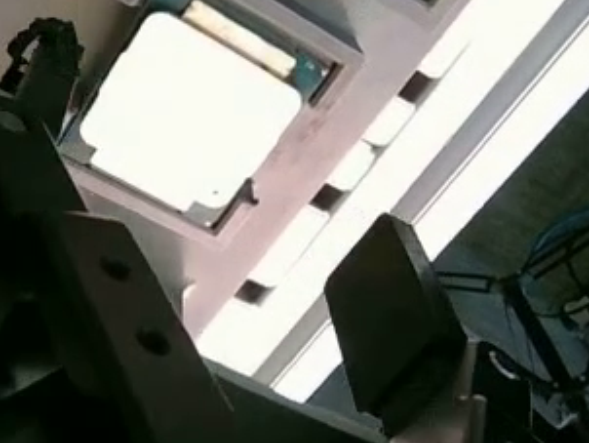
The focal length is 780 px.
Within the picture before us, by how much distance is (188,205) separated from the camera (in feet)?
0.649

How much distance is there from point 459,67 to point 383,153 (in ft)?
0.100

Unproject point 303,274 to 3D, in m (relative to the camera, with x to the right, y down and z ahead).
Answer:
(0.002, 0.016, 0.243)

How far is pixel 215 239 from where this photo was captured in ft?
0.675

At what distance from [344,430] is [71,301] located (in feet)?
0.122

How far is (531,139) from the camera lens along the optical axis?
22.5 cm

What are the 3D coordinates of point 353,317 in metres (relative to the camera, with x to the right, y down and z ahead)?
(0.010, 0.017, 0.144)

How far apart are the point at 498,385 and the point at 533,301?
1.277 m

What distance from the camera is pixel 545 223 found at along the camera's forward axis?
1.322 meters

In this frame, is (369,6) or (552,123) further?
(552,123)

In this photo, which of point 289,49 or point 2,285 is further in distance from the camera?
point 289,49

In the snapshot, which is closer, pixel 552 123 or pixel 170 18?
pixel 170 18

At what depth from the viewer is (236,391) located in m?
0.088

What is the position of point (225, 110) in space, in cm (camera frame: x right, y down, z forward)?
(-1.7, -2.6, 18.2)

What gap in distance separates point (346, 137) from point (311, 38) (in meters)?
0.037

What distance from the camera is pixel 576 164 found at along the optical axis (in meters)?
1.264

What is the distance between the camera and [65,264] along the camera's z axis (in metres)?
0.084

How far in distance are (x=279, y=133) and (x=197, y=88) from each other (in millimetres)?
23

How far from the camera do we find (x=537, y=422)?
11.8cm

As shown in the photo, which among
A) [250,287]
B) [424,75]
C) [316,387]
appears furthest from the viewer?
[316,387]

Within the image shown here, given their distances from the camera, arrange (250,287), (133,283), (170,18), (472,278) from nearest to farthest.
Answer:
1. (133,283)
2. (170,18)
3. (250,287)
4. (472,278)

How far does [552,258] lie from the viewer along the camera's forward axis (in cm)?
125.0
